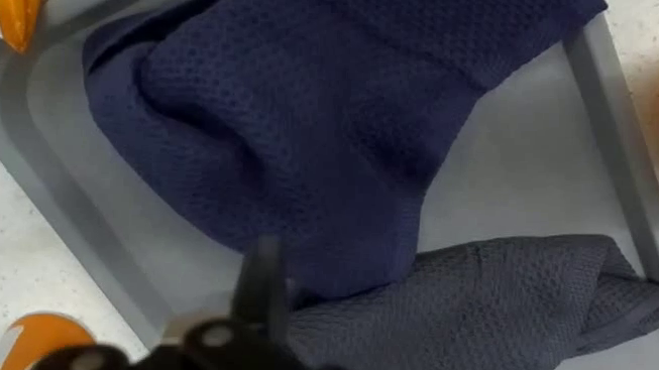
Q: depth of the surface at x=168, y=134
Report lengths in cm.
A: 30.4 cm
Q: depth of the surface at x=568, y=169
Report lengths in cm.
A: 40.3 cm
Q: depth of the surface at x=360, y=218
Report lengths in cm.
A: 36.0 cm
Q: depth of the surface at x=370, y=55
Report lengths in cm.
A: 35.5 cm
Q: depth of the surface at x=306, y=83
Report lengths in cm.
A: 31.5 cm
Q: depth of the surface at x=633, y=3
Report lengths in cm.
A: 36.3 cm
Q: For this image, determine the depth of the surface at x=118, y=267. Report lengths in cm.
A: 42.3 cm
